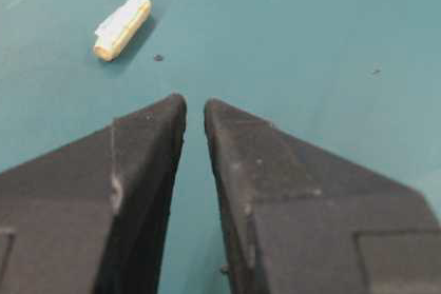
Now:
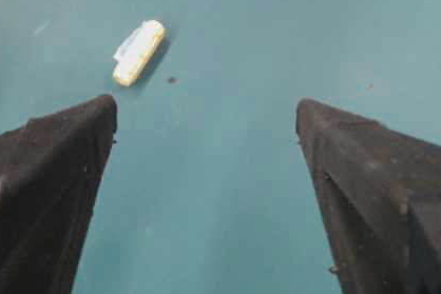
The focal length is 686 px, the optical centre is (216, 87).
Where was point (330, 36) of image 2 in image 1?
[328, 20]
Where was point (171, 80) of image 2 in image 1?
[158, 58]
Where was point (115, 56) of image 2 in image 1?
[97, 31]
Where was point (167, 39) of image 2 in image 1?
[153, 16]
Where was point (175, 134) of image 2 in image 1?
hidden
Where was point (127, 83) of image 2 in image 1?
[109, 58]
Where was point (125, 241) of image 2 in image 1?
hidden
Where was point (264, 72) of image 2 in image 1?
[259, 52]
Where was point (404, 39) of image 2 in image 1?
[407, 25]
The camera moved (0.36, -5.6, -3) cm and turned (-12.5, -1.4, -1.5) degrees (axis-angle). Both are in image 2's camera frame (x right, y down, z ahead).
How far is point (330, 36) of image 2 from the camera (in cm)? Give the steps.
Match in image 1: (328, 20)
Lens distortion: small
With the camera's turn undone = (328, 20) rotated by (12.5, 1.4, 1.5) degrees = (355, -134)
Disparity in y = -134 − 36 = -170 px
Pixels from centre = -134 − 87 = -221 px
Depth = (focal length × move down − pixels from centre × move ahead) / disparity = (686 × (-5.6) − (-221) × (-3)) / (-170) = (-3841.6 − 663) / (-170) = -4504.6 / (-170) = 26.5 cm
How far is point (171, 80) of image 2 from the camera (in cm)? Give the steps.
Match in image 1: (158, 58)
Lens distortion: small
With the camera's turn undone = (158, 58) rotated by (12.5, 1.4, 1.5) degrees = (176, -97)
Disparity in y = -97 − 80 = -177 px
Pixels from centre = -97 − 87 = -184 px
Depth = (focal length × move down − pixels from centre × move ahead) / disparity = (686 × (-5.6) − (-184) × (-3)) / (-177) = (-3841.6 − 552) / (-177) = -4393.6 / (-177) = 24.8 cm
